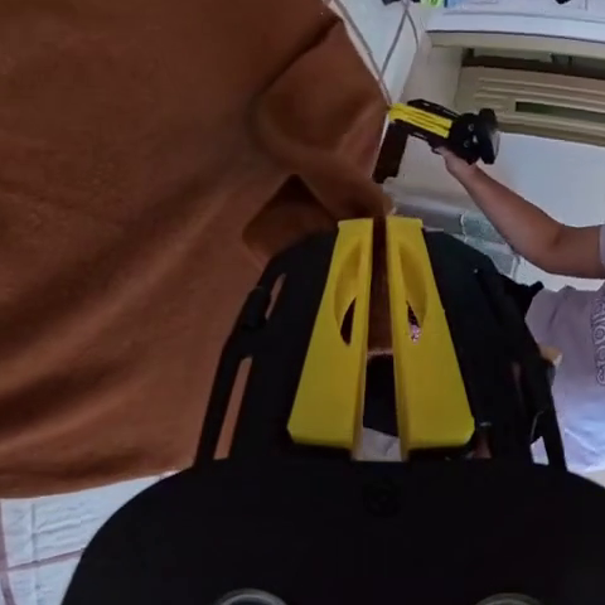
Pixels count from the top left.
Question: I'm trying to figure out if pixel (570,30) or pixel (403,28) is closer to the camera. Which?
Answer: Pixel (403,28)

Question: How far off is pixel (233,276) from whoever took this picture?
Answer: 38.0 cm

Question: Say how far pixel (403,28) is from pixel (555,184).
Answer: 132.5 cm

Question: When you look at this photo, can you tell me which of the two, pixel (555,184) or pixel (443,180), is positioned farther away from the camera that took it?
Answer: Pixel (443,180)

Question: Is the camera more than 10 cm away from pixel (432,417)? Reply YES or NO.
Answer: NO

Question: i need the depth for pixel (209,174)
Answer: 31.7 cm

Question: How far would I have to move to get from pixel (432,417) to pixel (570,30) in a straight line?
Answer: 273.7 cm

